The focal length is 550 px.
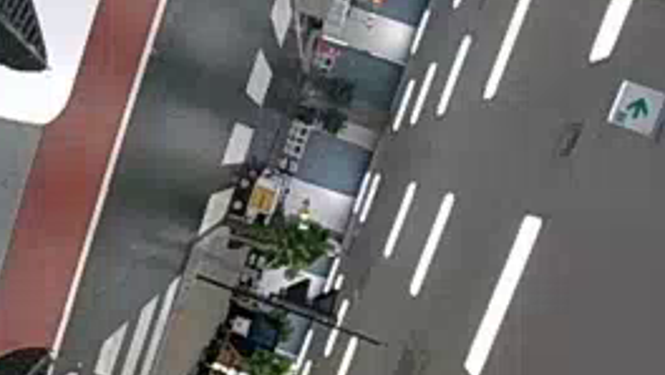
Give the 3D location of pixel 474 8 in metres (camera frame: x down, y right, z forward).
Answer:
(-2.806, 2.193, 9.016)

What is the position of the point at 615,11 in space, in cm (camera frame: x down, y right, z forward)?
(-121.7, 193.8, 407.6)

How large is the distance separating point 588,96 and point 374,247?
6.73 metres

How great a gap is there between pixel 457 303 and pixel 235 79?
10.451 feet

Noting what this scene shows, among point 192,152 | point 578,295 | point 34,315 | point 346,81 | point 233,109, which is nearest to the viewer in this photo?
point 34,315

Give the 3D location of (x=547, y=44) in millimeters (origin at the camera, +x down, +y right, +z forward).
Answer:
(-1298, 1926, 5268)

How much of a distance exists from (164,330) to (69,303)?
3878mm

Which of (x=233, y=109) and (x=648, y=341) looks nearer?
(x=648, y=341)

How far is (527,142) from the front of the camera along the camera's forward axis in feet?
15.98

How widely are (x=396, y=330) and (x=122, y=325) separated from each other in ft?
11.44

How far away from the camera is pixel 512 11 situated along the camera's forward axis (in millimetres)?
6972

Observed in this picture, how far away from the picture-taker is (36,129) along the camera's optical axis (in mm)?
1995

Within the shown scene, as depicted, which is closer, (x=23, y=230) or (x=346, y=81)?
(x=23, y=230)

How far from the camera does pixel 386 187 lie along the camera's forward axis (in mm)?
11514

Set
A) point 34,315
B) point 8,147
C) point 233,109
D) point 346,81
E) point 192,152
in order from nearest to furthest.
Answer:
point 8,147 < point 34,315 < point 192,152 < point 233,109 < point 346,81

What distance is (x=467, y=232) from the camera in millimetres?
5510

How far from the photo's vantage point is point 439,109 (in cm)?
919.4

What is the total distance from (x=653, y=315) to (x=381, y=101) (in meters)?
13.60

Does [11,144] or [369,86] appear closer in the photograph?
[11,144]

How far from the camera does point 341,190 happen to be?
1634.6 cm

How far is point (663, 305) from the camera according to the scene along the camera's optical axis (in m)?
2.56

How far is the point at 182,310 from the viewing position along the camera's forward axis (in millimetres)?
7237

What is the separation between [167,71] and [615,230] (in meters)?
2.75
